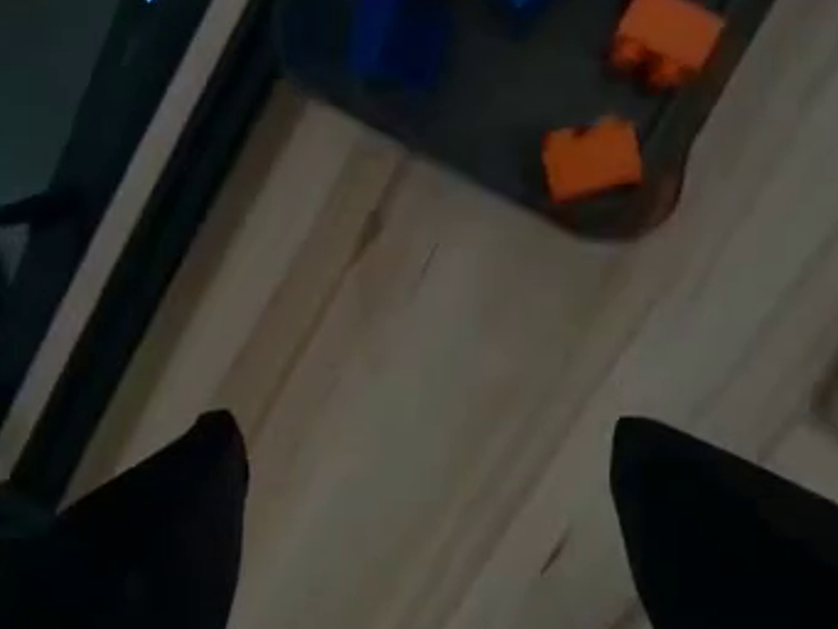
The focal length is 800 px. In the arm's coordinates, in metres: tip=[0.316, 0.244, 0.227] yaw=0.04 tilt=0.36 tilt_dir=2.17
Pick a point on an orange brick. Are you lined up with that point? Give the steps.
Orange brick: at (591, 156)
Spot straight below the gripper: (502, 343)
Offset right in the image ≈ 0.031 m
Offset up in the image ≈ 0.068 m
Image right, in the arm's axes = (cos(yaw), sin(yaw)) = (cos(0.04), sin(0.04)) = (0.999, 0.040)
Image up, in the arm's axes = (-sin(yaw), cos(yaw)) = (-0.040, 0.999)
Move = offset right * image right + offset up * image up = 0.031 * (0.999, 0.040) + 0.068 * (-0.040, 0.999) = (0.028, 0.069) m
New position = tip + move = (0.316, 0.244) + (0.028, 0.069) = (0.344, 0.313) m
Distance to move = sqrt(0.028^2 + 0.069^2) = 0.074 m
Lined up (within 0.02 m)? 0.074 >= 0.02, so no
